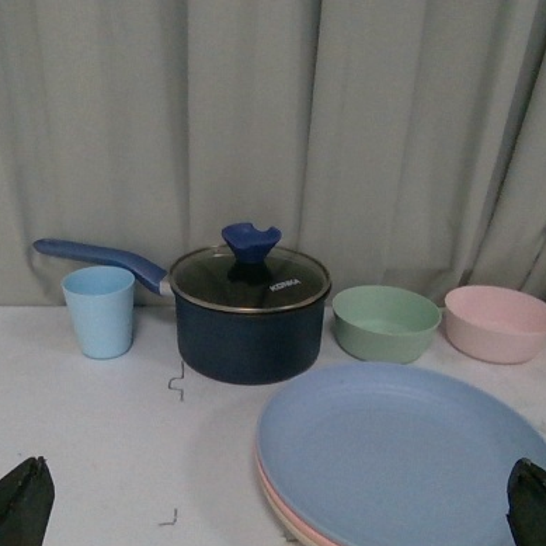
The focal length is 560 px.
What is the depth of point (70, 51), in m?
0.530
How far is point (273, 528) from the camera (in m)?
0.416
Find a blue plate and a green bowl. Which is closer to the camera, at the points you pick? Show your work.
Blue plate: at (393, 456), depth ≈ 46.6 cm
Green bowl: at (388, 312), depth ≈ 67.3 cm
Comparison: 46.6 < 67.3
Closer to the camera: blue plate
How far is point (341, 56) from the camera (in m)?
0.534
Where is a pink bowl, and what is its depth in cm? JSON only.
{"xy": [521, 319], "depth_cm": 66.0}
